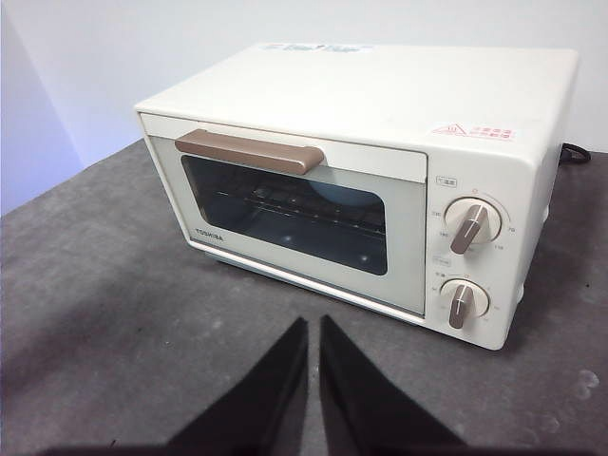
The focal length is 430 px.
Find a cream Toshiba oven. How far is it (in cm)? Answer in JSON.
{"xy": [376, 178], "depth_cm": 31.3}
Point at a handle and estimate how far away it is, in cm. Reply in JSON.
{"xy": [260, 154], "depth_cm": 32.7}
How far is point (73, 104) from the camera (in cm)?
114.9
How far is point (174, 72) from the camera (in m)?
0.903
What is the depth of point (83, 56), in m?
1.009
